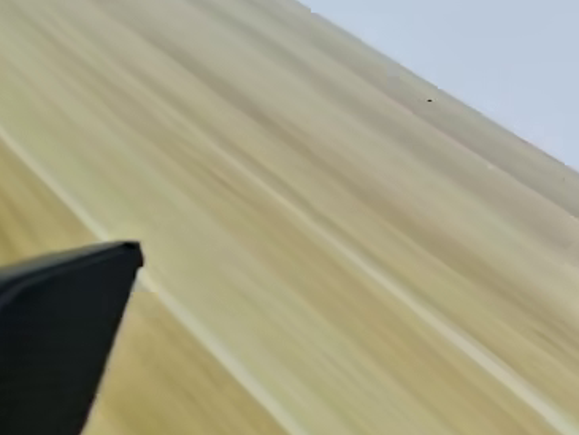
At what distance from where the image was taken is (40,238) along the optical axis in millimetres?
241

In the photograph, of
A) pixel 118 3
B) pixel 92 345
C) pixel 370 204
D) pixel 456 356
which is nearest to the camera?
pixel 92 345

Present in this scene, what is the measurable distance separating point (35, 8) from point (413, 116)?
1.211 ft

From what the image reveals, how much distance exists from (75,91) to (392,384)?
0.924 feet

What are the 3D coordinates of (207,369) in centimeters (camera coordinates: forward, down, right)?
(21.5, 6.6, -3.6)

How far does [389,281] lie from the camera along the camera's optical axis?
0.30 meters

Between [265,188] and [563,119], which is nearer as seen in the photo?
[265,188]

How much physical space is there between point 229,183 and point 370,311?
12.5 cm

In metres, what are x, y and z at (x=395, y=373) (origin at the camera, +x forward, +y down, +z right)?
(0.242, 0.079, 0.054)

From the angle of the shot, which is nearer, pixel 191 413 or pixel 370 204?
pixel 191 413

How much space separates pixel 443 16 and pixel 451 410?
1.635 feet

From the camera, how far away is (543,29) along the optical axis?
530 millimetres

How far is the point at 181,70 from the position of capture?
41.4 centimetres

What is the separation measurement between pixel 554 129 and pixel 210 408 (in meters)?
0.55

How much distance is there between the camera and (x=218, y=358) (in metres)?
0.22

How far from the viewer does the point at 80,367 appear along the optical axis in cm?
8.0

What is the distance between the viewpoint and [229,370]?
0.22 meters

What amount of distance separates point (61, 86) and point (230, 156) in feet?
0.41

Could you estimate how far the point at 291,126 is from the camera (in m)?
0.41

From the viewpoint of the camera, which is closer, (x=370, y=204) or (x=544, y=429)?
(x=544, y=429)

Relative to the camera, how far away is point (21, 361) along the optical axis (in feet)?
0.21

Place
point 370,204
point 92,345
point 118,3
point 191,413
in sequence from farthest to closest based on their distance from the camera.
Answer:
1. point 118,3
2. point 370,204
3. point 191,413
4. point 92,345

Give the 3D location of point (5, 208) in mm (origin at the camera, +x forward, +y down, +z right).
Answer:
(248, -4, -140)
